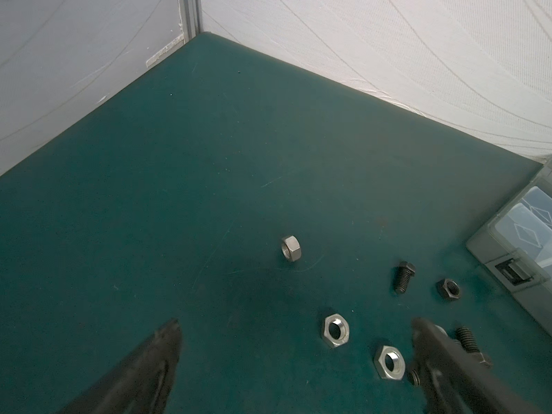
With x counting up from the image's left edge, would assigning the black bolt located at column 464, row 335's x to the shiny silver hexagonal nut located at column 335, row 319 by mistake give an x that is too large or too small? too large
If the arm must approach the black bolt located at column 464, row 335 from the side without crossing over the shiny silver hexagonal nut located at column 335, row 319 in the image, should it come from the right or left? right
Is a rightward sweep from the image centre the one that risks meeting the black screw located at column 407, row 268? yes
